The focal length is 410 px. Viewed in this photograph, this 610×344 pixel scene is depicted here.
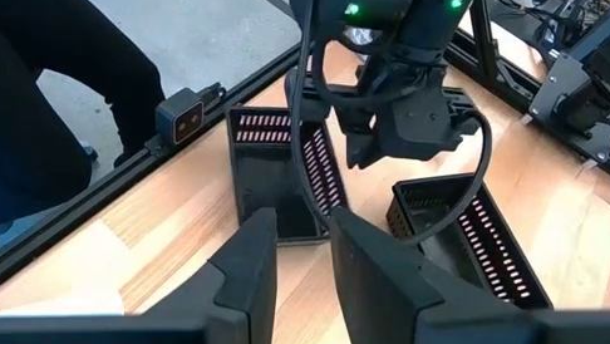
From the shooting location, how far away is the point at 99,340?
0.111 ft

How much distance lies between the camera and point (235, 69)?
5.334 feet

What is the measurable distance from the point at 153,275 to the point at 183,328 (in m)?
0.373

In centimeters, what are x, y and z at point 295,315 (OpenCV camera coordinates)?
(-1.0, 13.7, 39.1)

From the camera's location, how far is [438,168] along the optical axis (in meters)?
0.547

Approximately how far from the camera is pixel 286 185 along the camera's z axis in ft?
1.515

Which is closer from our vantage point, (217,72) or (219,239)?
(219,239)

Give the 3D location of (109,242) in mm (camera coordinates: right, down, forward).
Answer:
(-188, 68, 377)

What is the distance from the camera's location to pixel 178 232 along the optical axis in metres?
0.402

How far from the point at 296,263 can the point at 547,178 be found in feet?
1.318

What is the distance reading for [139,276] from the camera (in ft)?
1.209

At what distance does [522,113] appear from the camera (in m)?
0.661

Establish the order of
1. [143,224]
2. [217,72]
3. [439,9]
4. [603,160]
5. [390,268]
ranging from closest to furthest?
[390,268], [439,9], [143,224], [603,160], [217,72]

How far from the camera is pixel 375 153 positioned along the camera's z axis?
37.7cm

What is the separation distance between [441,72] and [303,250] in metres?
0.220

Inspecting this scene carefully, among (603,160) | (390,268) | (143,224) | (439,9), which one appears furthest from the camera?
(603,160)

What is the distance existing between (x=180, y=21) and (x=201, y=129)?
1432mm

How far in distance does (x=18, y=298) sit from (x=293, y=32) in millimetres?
1697

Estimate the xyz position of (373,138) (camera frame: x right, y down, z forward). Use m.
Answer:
(0.062, -0.031, 0.377)

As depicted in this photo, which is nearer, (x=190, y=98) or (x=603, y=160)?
(x=190, y=98)

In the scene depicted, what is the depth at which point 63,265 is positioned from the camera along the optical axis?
35.5 cm

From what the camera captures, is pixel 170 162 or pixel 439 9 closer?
pixel 439 9

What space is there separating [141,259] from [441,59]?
320 millimetres
